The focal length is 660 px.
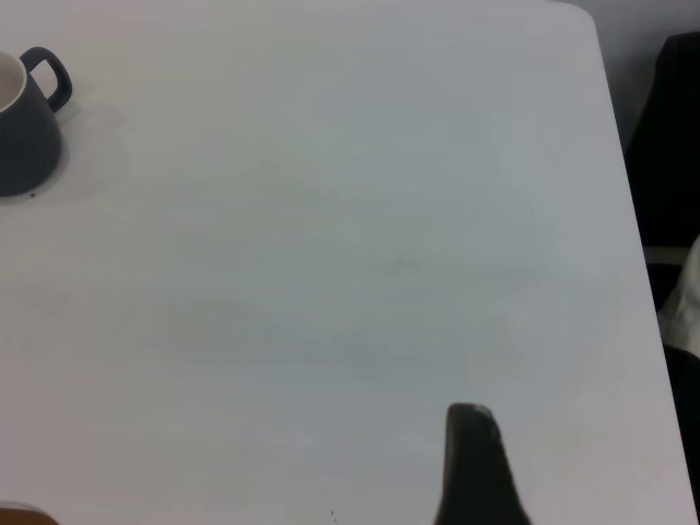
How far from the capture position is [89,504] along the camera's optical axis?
43.4 centimetres

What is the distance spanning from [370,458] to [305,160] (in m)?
0.265

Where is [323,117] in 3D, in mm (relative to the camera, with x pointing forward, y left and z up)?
(613, 19, 139)

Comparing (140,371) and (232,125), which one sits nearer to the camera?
(140,371)

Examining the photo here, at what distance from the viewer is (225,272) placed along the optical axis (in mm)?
525

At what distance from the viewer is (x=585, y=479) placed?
0.463 m

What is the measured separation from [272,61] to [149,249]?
233 mm

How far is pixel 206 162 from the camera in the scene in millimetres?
578

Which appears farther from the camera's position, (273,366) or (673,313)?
(673,313)

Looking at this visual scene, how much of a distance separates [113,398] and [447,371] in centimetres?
24.1

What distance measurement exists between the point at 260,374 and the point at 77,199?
0.217 meters

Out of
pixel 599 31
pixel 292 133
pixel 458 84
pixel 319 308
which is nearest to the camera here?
pixel 319 308

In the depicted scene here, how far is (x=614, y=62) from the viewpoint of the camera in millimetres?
849

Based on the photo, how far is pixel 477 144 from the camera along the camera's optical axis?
0.608 metres

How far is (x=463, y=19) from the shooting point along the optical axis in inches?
27.26

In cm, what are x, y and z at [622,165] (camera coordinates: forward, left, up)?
(60.7, -25.2, 9.3)

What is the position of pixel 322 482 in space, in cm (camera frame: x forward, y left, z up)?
(45.0, 1.5, -14.5)

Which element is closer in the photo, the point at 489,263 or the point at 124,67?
the point at 489,263

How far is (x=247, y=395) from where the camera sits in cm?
47.6

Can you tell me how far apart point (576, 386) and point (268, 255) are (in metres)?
0.256

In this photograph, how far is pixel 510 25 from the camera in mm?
692

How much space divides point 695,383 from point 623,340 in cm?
20.6

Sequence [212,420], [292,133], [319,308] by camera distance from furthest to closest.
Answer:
[292,133], [319,308], [212,420]
